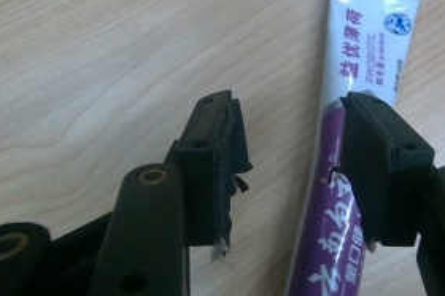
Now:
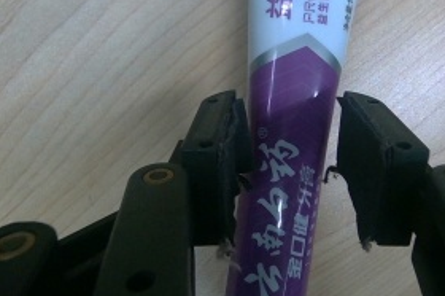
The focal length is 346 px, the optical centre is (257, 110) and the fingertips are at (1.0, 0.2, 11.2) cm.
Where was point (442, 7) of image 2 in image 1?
out of view
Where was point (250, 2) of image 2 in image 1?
[325, 66]
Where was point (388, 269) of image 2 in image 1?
out of view
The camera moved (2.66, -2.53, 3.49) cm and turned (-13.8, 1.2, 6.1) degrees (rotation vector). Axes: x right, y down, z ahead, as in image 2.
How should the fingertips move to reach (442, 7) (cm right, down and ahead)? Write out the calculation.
Same point in image 1: out of view, so can't triangulate
Depth ≈ 13.3 cm
Right of the camera = (x - centre x) · depth / focal length = (442 - 257) · 13.3 / 346 = 7.1 cm
Down from the camera = (y - centre y) · depth / focal length = (7 - 110) · 13.3 / 346 = -4.0 cm
Offset = (right, down, depth) - fingertips = (7.1, -4.0, 13.3) - (1.0, 0.2, 11.2) = (6.1, -4.2, 2.1) cm
Between the fingers? no
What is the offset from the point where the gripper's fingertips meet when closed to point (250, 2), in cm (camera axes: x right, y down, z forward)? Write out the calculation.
Same point in image 1: (325, 66)
Lens distortion: small
Corrected for the turn = (325, 66) rotated by (13.8, -1.2, -6.1) degrees = (312, -30)
Shift in x = 312 - 250 = 62 px
Pixels from centre = 312 - 257 = 55 px
Depth = (focal length · move right - pixels from centre · move ahead) / shift = (346 · 2.66 - 55 · 3.49) / 62 = (920.36 - 191.95) / 62 = 728.41 / 62 = 11.7 cm
Right of the camera = (x - centre x) · depth / focal length = (250 - 257) · 11.7 / 346 = -0.2 cm
Down from the camera = (y - centre y) · depth / focal length = (2 - 110) · 11.7 / 346 = -3.7 cm
Offset = (right, down, depth) - fingertips = (-0.2, -3.7, 11.7) - (1.0, 0.2, 11.2) = (-1.2, -3.9, 0.5) cm
Between the fingers? no
